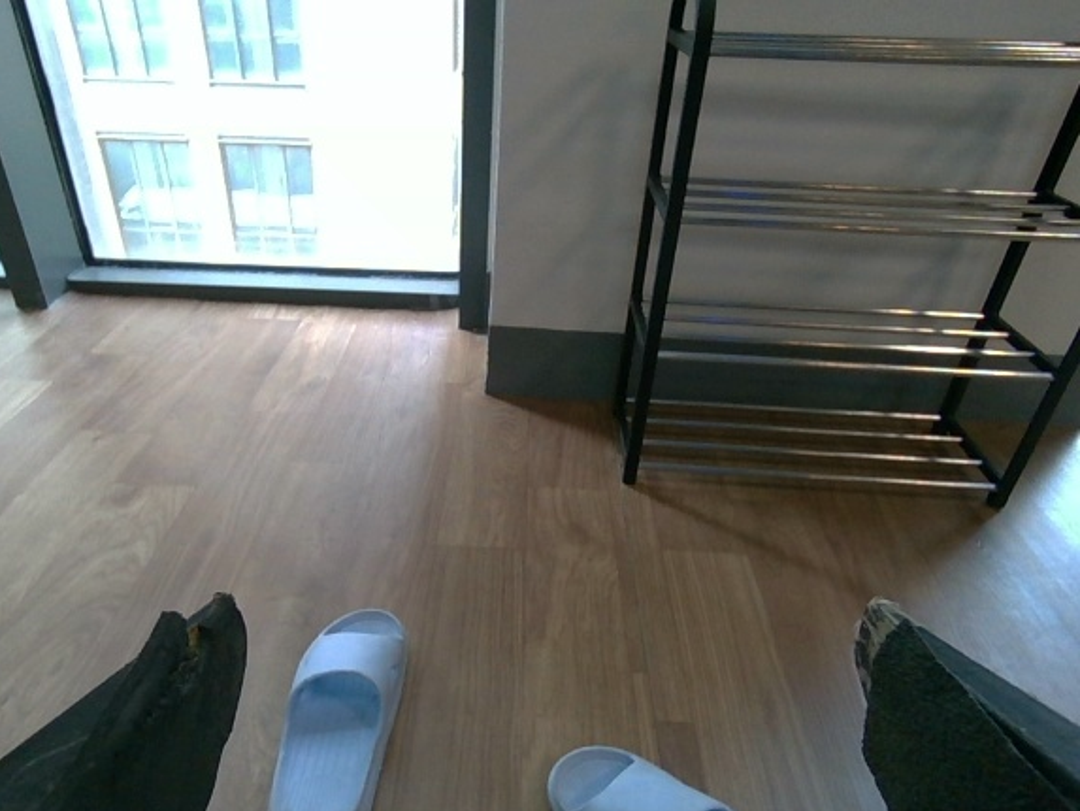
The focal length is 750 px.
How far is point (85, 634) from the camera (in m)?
0.747
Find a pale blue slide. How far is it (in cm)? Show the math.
Position in the image: (345, 696)
Edge pixels: (285, 721), (385, 746)
Apparent size = sqrt((385 - 285)^2 + (746 - 721)^2) = 103 px
True size ≈ 9.2 cm
Depth = focal length * true size / apparent size = 750 * 9.2 / 103 = 67.0 cm
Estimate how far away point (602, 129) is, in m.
1.029
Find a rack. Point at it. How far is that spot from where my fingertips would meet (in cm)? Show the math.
Where the fingertips would meet: pixel (542, 621), depth ≈ 10.2 cm
Rack: pixel (918, 447), depth ≈ 108.0 cm
Ahead = object depth - fingertip depth = 108.0 - 10.2 = 97.8 cm
Right of the fingertips ≈ 63.1 cm
Down from the fingertips ≈ -4.3 cm
Straight-line distance = sqrt(ahead^2 + right^2 + down^2) = sqrt(97.8^2 + 63.1^2 + (-4.3)^2) = 116.5 cm
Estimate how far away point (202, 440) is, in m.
1.068
